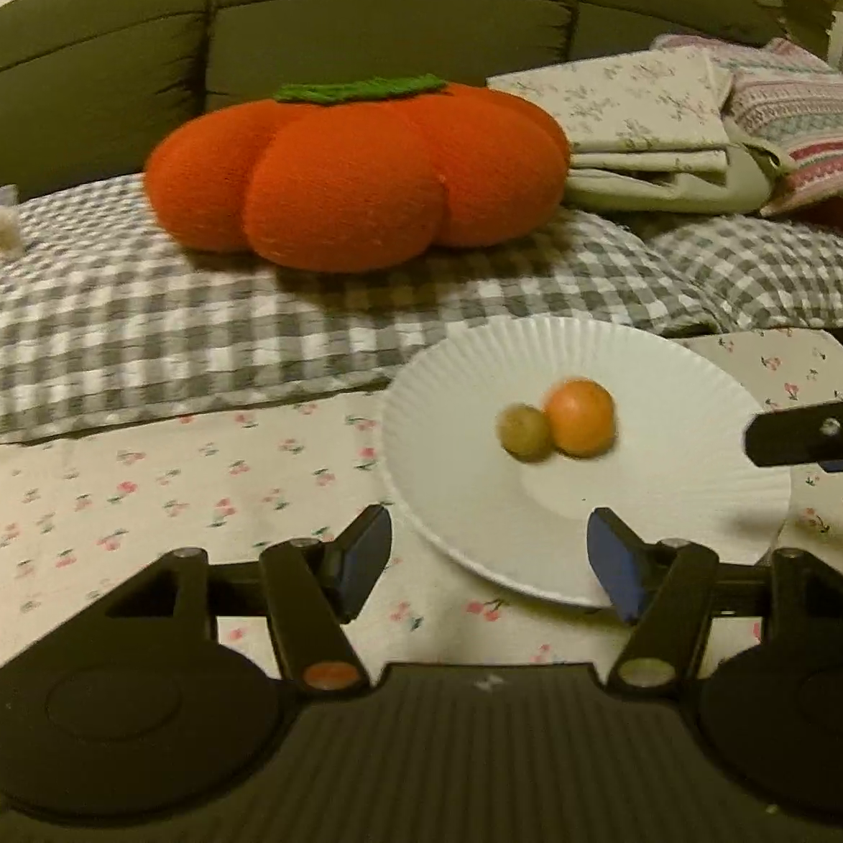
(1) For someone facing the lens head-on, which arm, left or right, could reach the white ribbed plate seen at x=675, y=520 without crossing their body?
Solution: left
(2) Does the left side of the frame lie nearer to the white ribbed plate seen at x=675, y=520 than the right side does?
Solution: no
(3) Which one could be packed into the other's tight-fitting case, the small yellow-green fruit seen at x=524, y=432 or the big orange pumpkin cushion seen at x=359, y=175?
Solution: the small yellow-green fruit
